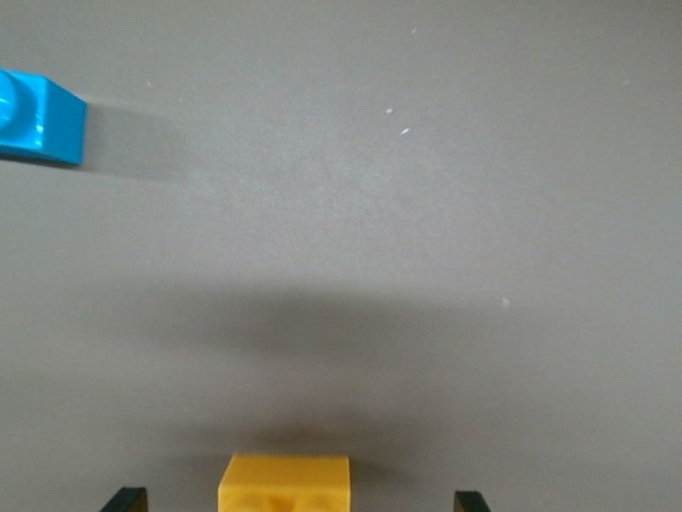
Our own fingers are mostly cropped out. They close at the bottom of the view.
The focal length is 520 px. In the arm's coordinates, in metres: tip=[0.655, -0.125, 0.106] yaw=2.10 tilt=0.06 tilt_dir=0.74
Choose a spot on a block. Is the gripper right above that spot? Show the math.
Block: pixel (285, 495)
Where the gripper would land: (314, 390)
Offset right in the picture ≈ -0.014 m
Offset up in the picture ≈ -0.042 m
Picture right, in the arm's axes = (cos(yaw), sin(yaw)) = (cos(2.10), sin(2.10)) = (-0.505, 0.863)
Picture up, in the arm's axes = (-sin(yaw), cos(yaw)) = (-0.863, -0.505)
Move = offset right · picture right + offset up · picture up = -0.014 · (-0.505, 0.863) + (-0.042) · (-0.863, -0.505) = (0.043, 0.009) m
Target = tip + move = (0.655, -0.125) + (0.043, 0.009) = (0.698, -0.116) m
Length of the move = √(0.043² + 0.009²) = 0.044 m
Lined up (within 0.02 m)? 0.044 ≥ 0.02, so no
